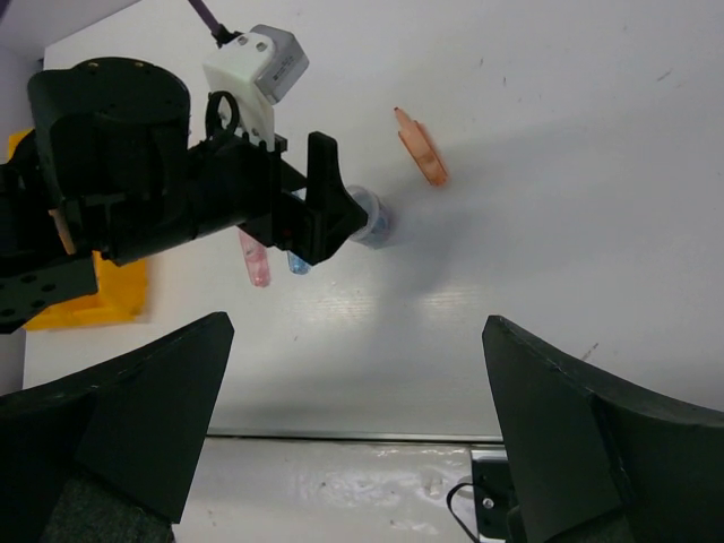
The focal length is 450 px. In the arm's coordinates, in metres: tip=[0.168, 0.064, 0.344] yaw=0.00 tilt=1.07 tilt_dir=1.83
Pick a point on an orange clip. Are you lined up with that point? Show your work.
Orange clip: at (413, 135)
Spot straight below the gripper: (505, 331)
Error right in the picture ≈ -0.090 m
Error up in the picture ≈ 0.219 m
Picture right, in the arm's axes = (cos(yaw), sin(yaw)) = (cos(0.00), sin(0.00)) = (1.000, 0.000)
Picture up, in the arm's axes = (-sin(yaw), cos(yaw)) = (0.000, 1.000)
Move = error right * picture right + error up * picture up = -0.090 * (1.000, 0.000) + 0.219 * (0.000, 1.000) = (-0.090, 0.219) m
New position = tip + move = (0.168, 0.064) + (-0.090, 0.219) = (0.078, 0.283) m
Length of the move = sqrt((-0.090)^2 + 0.219^2) = 0.237 m
Lined up (within 0.02 m)? 0.237 >= 0.02, so no
